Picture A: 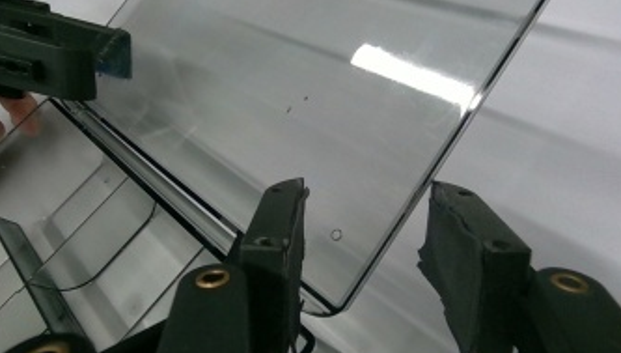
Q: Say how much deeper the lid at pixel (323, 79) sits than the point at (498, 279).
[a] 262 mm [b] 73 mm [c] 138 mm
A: c
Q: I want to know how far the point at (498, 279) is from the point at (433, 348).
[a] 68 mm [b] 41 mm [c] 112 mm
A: a
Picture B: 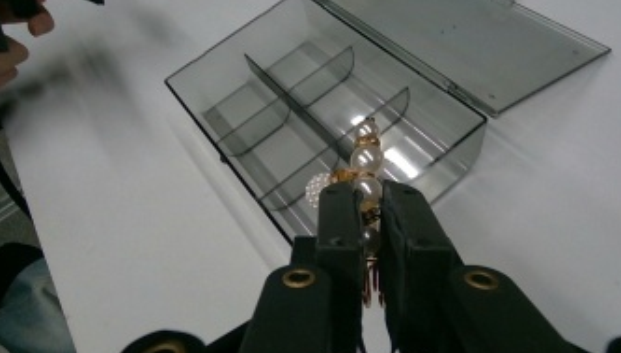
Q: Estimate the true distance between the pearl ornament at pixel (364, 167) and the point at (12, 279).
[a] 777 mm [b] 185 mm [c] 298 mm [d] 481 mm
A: d
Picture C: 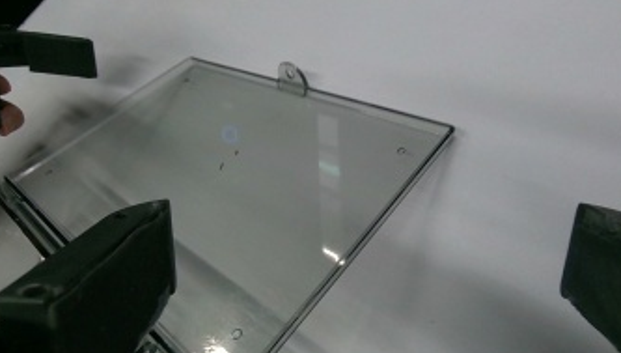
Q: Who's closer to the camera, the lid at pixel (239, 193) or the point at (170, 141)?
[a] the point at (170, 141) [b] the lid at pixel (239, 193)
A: b
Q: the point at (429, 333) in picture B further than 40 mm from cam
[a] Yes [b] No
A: a
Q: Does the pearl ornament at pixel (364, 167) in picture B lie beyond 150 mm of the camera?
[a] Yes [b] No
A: b
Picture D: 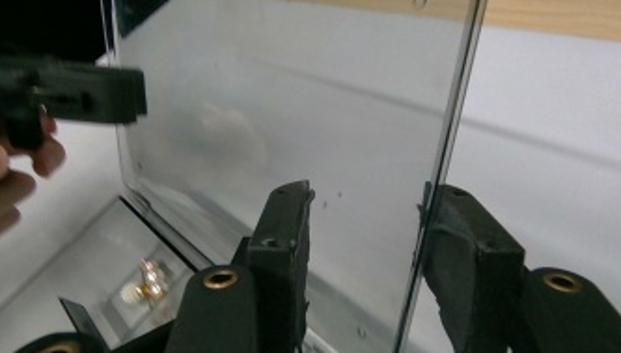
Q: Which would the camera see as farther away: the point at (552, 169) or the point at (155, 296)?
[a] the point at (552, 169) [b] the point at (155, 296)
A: b
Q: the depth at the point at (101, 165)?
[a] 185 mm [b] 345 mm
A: b
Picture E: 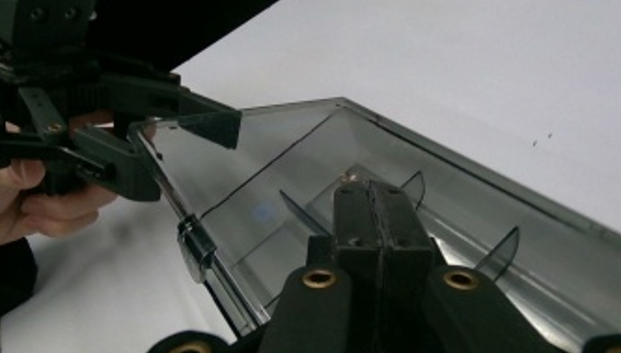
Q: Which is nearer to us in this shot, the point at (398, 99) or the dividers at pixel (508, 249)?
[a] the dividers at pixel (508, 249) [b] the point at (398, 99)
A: a
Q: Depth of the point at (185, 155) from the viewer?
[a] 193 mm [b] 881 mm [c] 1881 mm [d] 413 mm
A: a
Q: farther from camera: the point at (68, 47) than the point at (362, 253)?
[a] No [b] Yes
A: b
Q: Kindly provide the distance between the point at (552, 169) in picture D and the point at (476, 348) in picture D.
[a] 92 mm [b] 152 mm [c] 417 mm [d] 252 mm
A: b
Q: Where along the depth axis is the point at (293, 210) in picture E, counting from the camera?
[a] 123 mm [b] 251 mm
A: b
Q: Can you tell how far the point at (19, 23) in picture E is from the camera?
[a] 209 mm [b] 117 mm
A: a
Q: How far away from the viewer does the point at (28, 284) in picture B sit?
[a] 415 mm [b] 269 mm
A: a
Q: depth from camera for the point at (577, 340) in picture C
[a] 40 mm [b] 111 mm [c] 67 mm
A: b
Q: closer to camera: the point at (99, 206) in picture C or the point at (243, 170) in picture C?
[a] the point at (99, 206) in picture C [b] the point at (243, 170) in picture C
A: b
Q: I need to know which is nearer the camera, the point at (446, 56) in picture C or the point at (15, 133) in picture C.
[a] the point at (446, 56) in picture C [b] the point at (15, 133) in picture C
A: a
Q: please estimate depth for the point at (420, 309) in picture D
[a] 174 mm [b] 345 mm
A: a
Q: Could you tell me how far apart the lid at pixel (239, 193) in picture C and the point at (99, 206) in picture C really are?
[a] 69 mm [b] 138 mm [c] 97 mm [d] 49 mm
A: c
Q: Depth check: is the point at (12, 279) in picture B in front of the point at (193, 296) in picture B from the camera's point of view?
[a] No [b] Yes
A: a
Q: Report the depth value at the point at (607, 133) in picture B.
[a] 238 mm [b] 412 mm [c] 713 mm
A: a
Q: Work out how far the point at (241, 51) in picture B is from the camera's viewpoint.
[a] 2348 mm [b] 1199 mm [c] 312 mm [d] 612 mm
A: c
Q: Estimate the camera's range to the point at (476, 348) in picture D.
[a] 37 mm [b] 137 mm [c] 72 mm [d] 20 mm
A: c
